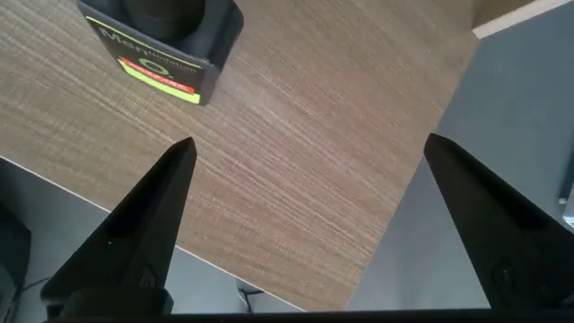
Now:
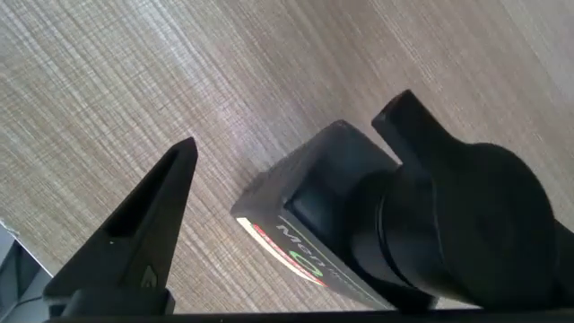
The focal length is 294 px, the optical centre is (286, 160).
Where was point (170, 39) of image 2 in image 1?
out of view
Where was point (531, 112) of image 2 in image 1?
out of view
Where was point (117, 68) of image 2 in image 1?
out of view
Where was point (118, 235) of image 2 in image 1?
on the gripper
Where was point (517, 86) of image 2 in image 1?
out of view
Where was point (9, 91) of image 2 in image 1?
out of view
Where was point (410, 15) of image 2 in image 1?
out of view
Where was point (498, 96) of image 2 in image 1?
out of view
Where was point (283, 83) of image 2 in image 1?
out of view
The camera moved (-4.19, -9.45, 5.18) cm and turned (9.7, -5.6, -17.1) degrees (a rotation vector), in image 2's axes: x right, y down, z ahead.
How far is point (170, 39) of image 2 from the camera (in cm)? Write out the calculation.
In image 1: out of view, so can't triangulate
Depth by eye: about 17.1 cm
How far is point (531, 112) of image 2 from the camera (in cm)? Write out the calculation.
In image 1: out of view, so can't triangulate
Depth by eye: about 22.3 cm
